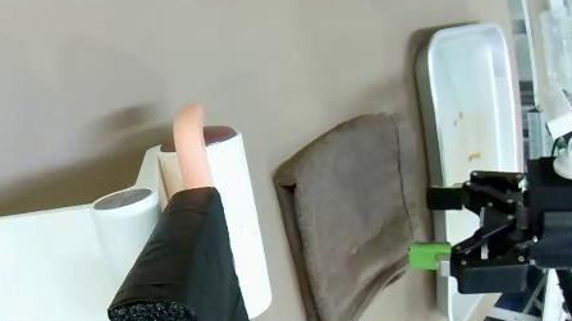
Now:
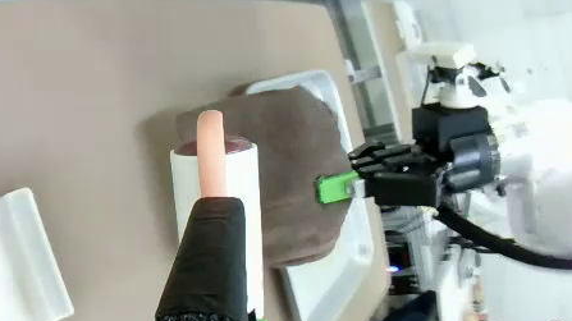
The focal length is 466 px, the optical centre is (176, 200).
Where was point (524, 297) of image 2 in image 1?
out of view
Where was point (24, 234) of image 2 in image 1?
hidden
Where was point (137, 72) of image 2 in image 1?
out of view
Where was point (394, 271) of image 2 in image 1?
hidden
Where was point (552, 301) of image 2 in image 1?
out of view
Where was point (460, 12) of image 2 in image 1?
out of view
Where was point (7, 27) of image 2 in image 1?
out of view
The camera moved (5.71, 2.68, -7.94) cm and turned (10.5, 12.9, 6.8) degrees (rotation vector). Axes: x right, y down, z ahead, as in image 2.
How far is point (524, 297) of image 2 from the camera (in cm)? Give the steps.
Same point in image 1: out of view, so can't triangulate
Estimated depth ≈ 280.9 cm
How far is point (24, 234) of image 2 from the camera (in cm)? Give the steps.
Same point in image 1: hidden, so can't triangulate
Estimated depth ≈ 28.3 cm
